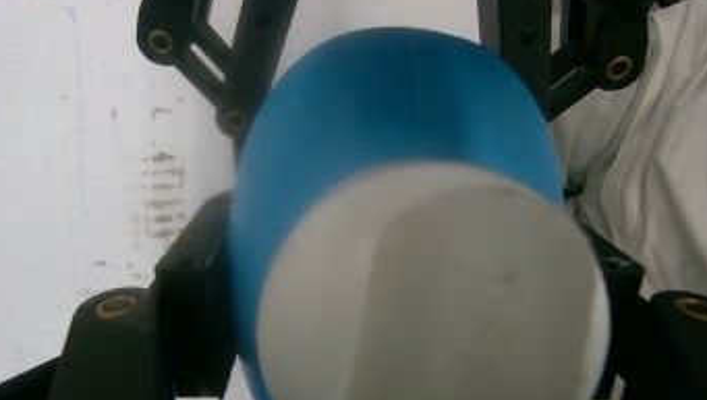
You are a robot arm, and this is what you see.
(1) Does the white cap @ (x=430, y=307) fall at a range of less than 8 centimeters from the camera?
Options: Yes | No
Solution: Yes
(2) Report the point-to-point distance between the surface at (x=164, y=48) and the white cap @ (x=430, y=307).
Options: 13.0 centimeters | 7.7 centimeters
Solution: 7.7 centimeters
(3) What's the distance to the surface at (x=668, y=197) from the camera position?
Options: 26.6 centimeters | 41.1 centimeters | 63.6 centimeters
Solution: 41.1 centimeters
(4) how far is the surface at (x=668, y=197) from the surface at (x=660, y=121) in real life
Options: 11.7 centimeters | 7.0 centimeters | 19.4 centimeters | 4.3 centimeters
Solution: 7.0 centimeters
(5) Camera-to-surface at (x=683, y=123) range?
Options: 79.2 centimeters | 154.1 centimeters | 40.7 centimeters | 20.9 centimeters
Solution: 40.7 centimeters
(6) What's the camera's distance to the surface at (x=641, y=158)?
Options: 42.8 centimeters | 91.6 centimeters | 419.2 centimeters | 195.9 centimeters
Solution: 42.8 centimeters
